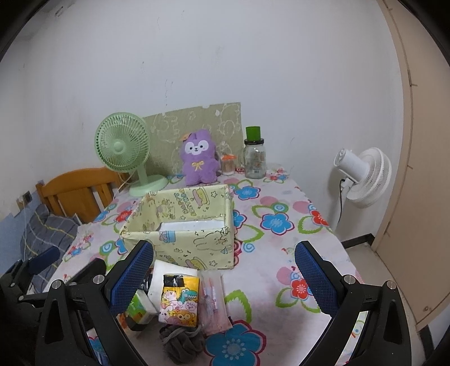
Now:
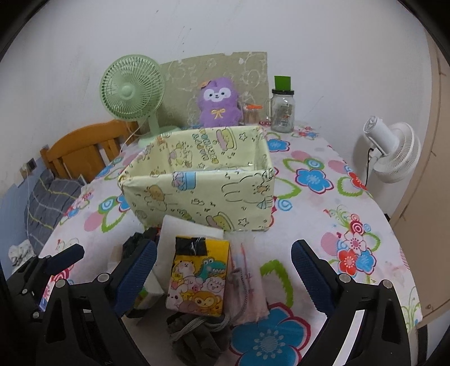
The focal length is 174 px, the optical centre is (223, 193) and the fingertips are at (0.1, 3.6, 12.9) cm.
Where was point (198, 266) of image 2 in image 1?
[179, 293]
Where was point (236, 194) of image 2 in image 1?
[204, 245]
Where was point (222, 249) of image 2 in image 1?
[194, 282]
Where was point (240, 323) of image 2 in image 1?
[211, 334]
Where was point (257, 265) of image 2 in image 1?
[221, 293]
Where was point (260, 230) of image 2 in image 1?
[227, 268]
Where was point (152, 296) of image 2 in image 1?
[149, 314]
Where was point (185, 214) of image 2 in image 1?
[170, 259]
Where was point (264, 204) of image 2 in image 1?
[225, 250]
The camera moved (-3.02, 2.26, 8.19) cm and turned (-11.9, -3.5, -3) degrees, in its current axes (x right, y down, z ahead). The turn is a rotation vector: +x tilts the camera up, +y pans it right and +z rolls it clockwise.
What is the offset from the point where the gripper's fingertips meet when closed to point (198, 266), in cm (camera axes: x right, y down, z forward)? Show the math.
Same point in image 1: (179, 293)
Lens distortion: too large to triangulate
Depth by eye: about 14.5 cm
Right of the camera: about -2.3 cm
Down from the camera: about 6.6 cm
Offset = (right, down, depth) - fingertips = (-2.3, 6.6, 14.5) - (0.1, 3.6, 12.9) = (-2.4, 3.0, 1.6) cm
Would the fingertips close on that exact spot? no
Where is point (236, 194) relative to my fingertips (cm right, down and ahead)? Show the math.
Same point in image 1: (204, 245)
Lens distortion: too large to triangulate
Depth by eye: about 18.9 cm
Right of the camera = (x - centre x) * depth / focal length = (236 - 223) * 18.9 / 174 = 1.4 cm
Down from the camera = (y - centre y) * depth / focal length = (194 - 193) * 18.9 / 174 = 0.1 cm
Offset = (right, down, depth) - fingertips = (1.4, 0.1, 18.9) - (0.1, 3.6, 12.9) = (1.3, -3.5, 6.0) cm
Would the fingertips close on that exact spot? no
